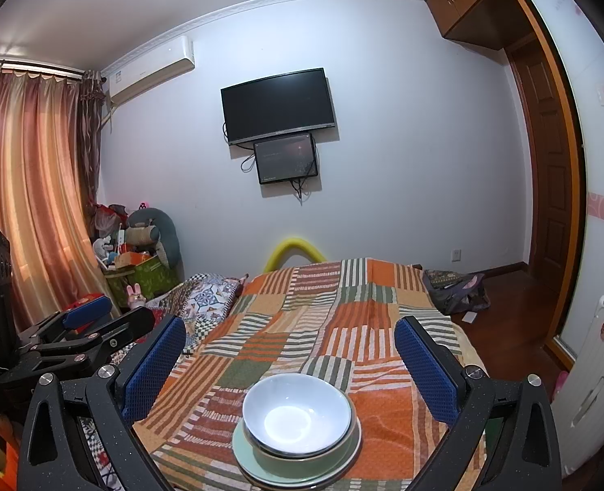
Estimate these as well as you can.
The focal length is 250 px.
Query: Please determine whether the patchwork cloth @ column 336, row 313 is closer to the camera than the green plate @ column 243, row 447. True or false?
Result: False.
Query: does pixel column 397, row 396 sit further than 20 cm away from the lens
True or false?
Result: True.
